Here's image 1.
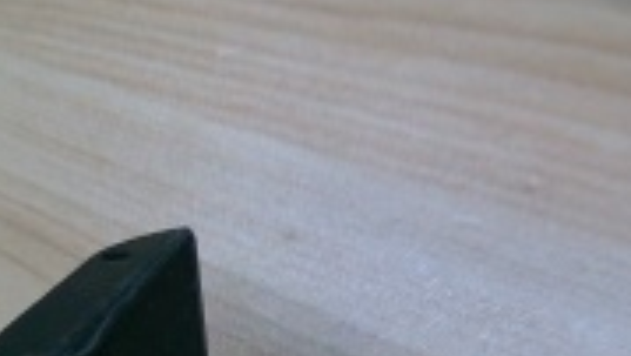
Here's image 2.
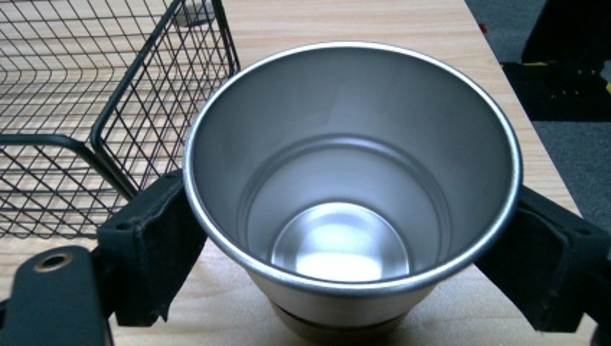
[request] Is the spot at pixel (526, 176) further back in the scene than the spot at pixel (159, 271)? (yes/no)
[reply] Yes.
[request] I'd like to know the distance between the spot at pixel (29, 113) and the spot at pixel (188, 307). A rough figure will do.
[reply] Roughly 0.21m.
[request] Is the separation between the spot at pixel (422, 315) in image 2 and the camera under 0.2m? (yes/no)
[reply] Yes.
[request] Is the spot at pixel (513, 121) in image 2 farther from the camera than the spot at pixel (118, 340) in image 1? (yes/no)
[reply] Yes.
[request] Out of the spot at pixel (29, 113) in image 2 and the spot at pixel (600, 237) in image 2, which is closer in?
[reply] The spot at pixel (600, 237) in image 2.
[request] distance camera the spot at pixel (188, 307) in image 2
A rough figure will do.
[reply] Roughly 0.13m.
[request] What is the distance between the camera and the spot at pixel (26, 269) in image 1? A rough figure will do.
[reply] Roughly 0.13m.
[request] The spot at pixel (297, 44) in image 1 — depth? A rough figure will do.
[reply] Roughly 0.15m.
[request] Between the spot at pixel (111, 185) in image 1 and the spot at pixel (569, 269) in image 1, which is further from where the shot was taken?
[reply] The spot at pixel (111, 185) in image 1.
